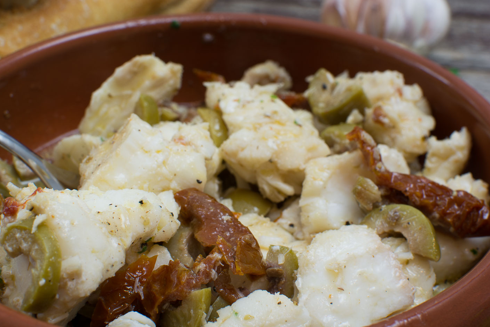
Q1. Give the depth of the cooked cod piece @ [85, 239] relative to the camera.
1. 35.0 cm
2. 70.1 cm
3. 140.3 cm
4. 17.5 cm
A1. 4.

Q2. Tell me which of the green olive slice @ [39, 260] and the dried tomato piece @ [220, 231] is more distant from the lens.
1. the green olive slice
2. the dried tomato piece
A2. 2.

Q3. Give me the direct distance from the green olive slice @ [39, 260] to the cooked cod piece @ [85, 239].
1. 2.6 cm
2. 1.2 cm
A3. 2.

